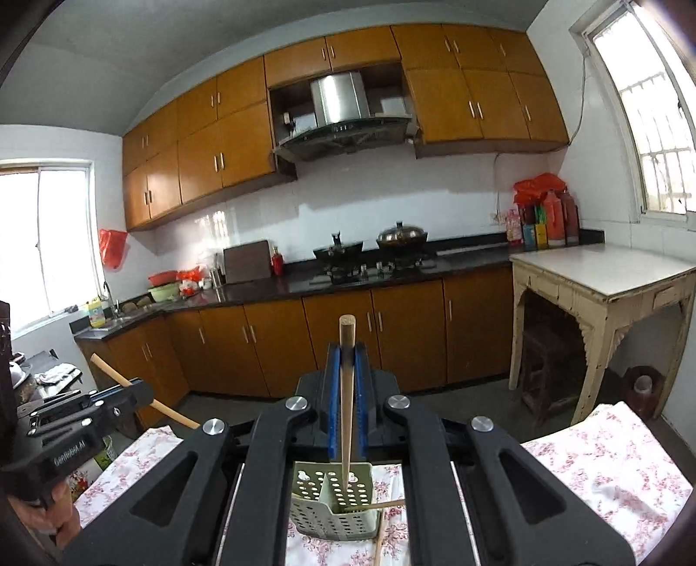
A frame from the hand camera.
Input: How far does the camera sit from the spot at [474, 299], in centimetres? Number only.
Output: 133
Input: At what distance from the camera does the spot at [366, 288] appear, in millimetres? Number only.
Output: 1403
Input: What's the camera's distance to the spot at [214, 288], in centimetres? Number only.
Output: 202
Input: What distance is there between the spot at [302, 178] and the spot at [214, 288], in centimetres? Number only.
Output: 112
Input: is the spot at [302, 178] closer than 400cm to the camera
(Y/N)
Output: Y
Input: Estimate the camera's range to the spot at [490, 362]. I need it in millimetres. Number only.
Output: 1407
